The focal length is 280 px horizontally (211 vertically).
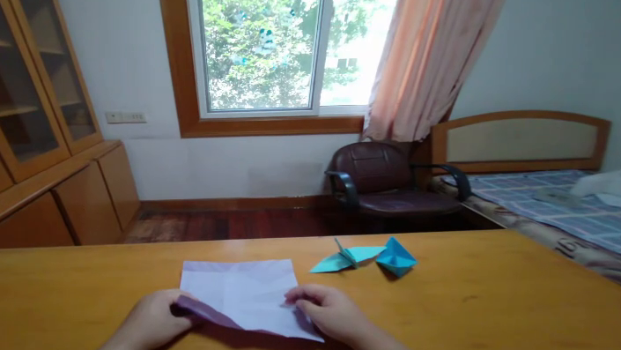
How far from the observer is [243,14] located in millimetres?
4956

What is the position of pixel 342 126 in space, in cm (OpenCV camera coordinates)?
(18.0, -40.3, 183.9)

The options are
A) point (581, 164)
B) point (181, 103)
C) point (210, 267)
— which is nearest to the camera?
point (210, 267)

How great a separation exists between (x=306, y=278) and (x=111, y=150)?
1467 mm

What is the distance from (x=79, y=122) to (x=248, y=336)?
1.711m

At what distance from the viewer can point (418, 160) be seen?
193.3 cm

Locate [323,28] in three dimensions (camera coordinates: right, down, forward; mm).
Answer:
(57, -1057, 1584)

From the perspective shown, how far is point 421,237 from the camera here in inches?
30.01

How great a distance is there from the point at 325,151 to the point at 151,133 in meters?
1.192

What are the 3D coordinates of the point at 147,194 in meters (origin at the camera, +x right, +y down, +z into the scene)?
(-1.135, 0.183, 1.731)

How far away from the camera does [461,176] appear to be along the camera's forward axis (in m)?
1.607

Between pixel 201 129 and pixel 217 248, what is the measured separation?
1.312 m

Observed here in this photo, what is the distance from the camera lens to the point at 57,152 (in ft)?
3.223

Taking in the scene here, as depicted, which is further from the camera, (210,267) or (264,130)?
(264,130)

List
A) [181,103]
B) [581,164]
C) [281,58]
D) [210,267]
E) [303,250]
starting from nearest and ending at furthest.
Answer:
[210,267] → [303,250] → [181,103] → [581,164] → [281,58]

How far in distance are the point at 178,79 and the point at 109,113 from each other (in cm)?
51.2

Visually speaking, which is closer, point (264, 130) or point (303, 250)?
point (303, 250)

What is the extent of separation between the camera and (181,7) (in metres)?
1.262

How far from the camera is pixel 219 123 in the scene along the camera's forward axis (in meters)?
1.628

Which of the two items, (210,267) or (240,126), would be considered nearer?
(210,267)

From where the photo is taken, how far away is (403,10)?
1523 millimetres

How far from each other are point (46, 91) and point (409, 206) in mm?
1837

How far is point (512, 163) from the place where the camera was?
2.081 m
